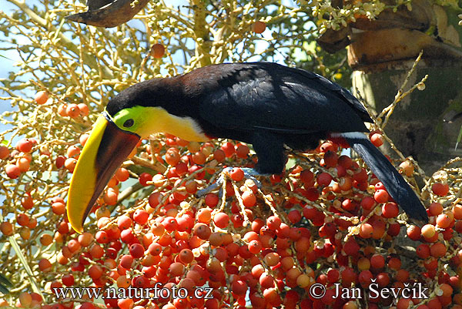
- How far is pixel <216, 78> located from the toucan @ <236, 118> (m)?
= 0.06
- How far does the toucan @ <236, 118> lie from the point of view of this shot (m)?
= 1.21
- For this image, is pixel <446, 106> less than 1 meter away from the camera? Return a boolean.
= False
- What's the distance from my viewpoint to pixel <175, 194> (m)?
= 1.08
